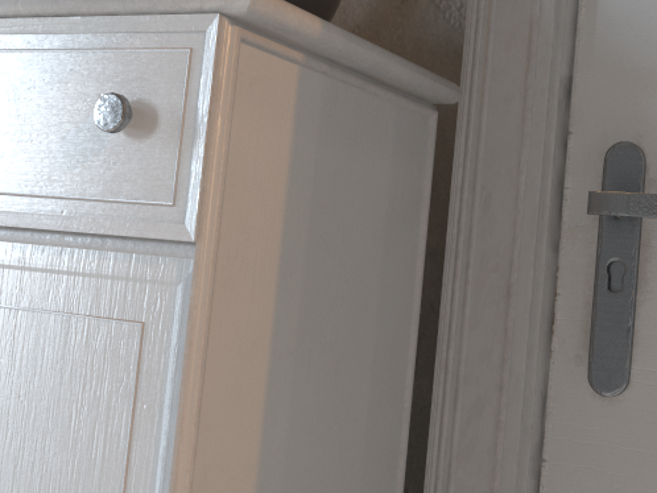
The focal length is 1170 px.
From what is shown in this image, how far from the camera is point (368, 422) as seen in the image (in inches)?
39.7

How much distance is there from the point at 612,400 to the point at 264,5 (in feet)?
1.62

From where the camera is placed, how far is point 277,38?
2.78 feet

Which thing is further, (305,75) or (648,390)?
(648,390)

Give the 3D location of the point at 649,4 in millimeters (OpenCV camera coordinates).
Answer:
(295, -222, 1047)

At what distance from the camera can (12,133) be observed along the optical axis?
879 mm

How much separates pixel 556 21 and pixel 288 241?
37cm

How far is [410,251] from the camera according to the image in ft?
3.47

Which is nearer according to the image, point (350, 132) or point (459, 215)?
point (350, 132)

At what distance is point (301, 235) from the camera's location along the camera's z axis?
35.1 inches

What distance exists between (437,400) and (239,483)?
0.96ft

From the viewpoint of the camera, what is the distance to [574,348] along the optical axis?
3.49 ft

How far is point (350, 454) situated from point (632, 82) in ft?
1.38

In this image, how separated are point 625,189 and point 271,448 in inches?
15.9

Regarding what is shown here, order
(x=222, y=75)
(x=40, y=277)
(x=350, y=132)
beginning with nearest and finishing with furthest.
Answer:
(x=222, y=75)
(x=40, y=277)
(x=350, y=132)

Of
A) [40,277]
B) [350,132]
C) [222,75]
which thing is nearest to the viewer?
[222,75]

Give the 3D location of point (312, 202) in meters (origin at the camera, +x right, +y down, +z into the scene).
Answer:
(-0.01, -0.03, 0.90)

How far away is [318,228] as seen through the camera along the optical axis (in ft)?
2.99

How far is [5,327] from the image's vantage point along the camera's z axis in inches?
34.4

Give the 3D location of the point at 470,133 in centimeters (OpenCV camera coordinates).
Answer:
(13, -11, 109)

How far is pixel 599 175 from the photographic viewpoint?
1061 millimetres

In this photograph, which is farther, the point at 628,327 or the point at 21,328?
the point at 628,327

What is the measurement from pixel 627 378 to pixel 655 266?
0.34 feet
